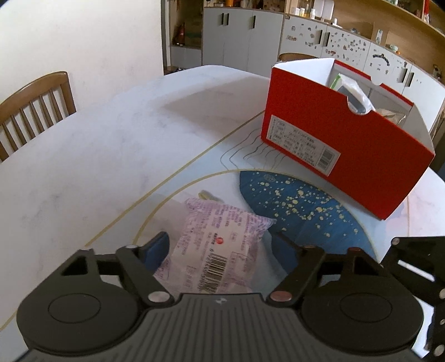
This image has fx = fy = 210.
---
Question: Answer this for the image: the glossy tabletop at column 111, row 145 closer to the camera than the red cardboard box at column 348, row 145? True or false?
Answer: False

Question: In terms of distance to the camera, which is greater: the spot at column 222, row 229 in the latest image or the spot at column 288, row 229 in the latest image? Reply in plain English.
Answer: The spot at column 288, row 229 in the latest image is further.

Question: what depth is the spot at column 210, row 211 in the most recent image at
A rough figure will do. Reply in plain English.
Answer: 0.15 m, roughly.

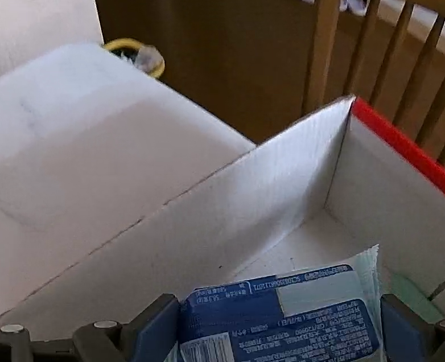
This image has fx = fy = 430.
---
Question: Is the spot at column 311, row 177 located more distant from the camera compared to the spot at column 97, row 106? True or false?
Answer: False

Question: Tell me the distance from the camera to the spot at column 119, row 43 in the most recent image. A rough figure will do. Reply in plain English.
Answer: It's about 1.22 m away.

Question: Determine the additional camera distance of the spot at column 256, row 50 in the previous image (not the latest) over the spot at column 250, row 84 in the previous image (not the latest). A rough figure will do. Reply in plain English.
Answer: The spot at column 256, row 50 in the previous image (not the latest) sits 1.35 m further back.

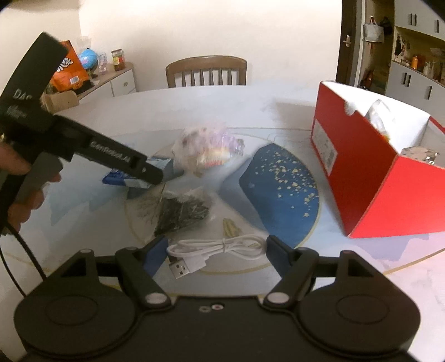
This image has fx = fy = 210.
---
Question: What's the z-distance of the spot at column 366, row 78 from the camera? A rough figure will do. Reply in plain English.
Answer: Somewhere near 1.95 m.

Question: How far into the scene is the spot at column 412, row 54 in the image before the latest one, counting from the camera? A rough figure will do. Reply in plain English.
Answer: Approximately 1.61 m.

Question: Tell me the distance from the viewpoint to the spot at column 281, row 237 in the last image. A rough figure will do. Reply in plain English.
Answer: It's roughly 0.20 m from the lens.

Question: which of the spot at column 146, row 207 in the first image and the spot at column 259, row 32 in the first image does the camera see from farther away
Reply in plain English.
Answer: The spot at column 259, row 32 in the first image is further.

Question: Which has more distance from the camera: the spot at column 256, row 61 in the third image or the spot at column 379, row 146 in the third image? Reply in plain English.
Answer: I'd go with the spot at column 256, row 61 in the third image.

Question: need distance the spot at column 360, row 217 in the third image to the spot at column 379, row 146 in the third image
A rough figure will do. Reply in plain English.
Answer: It comes to 0.07 m.

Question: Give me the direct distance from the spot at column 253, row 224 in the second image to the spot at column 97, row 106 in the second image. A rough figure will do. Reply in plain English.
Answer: Around 0.21 m.

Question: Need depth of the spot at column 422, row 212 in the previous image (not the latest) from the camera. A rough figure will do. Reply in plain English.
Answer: Roughly 0.21 m from the viewpoint.

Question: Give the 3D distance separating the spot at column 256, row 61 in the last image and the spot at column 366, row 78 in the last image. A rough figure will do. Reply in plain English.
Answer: About 2.15 m apart.

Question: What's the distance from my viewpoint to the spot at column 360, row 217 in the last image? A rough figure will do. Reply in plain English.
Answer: I'd say 0.17 m.

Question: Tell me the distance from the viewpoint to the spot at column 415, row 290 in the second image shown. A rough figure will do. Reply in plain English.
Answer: Estimated at 0.25 m.

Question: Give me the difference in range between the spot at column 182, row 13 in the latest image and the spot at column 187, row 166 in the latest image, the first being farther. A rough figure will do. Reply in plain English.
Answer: About 0.58 m further away.

